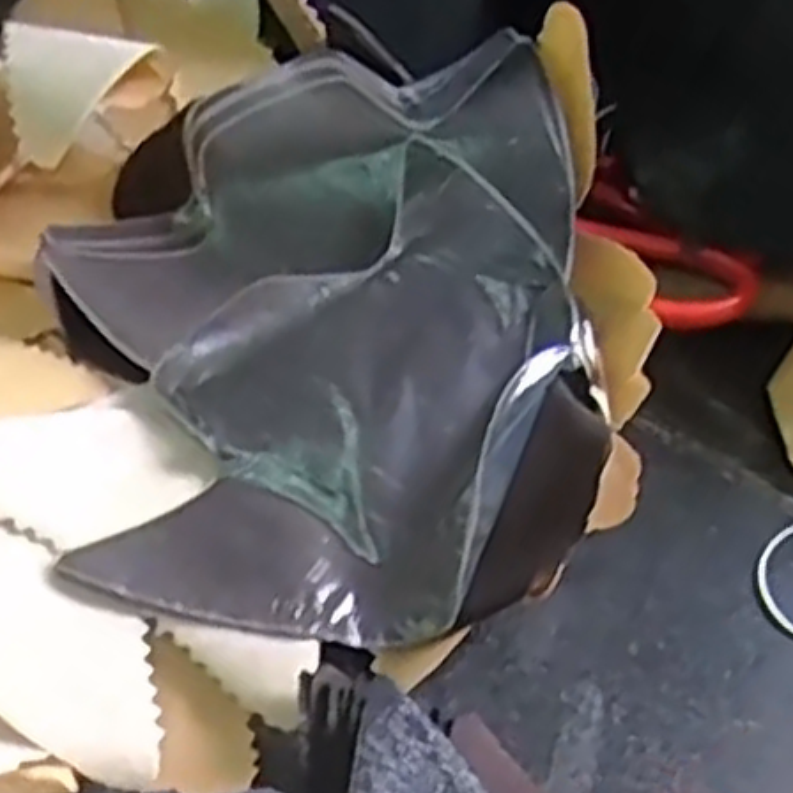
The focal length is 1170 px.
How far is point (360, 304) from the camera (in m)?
0.387
